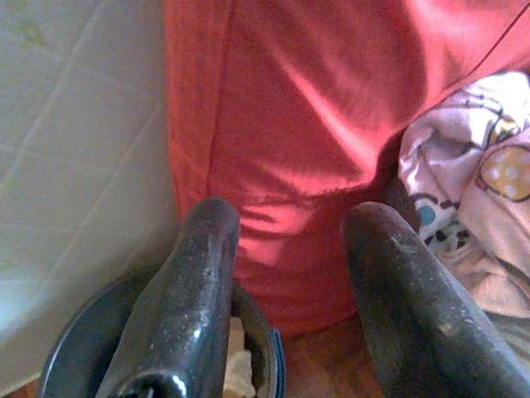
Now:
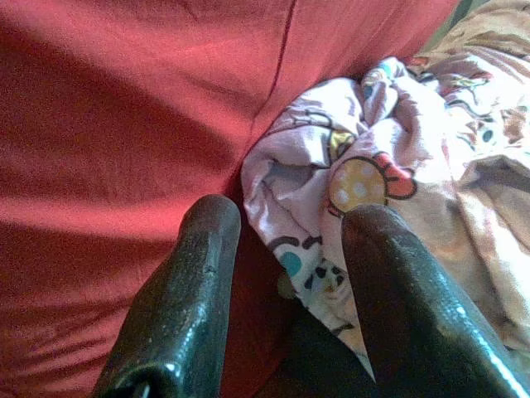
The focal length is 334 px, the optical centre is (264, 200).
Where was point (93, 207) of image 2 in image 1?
[341, 119]
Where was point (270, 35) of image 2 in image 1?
[499, 25]
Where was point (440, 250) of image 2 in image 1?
out of view
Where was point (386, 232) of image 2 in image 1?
on the gripper
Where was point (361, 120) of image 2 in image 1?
[528, 117]
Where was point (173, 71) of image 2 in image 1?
[437, 42]
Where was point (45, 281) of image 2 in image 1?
[289, 159]
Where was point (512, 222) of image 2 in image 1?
out of view
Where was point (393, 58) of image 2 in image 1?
out of view
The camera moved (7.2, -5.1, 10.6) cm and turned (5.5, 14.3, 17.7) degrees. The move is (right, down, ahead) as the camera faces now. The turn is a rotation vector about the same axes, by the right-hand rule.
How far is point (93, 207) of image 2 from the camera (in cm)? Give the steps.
In image 1: (341, 119)
Lens distortion: small
Corrected for the turn = (341, 119) rotated by (-5.5, -14.3, -17.7) degrees = (235, 147)
Parallax in x = 235 - 93 = 142 px
Pixels from centre = 235 - 264 = -29 px
Depth = (focal length × move right - pixels from centre × move ahead) / parallax = (334 × 7.2 - (-29) × 10.6) / 142 = (2404.8 - (-307.4)) / 142 = 2712.2 / 142 = 19.1 cm
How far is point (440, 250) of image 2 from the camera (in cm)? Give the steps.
In image 1: out of view, so can't triangulate
Depth ≈ 30.3 cm
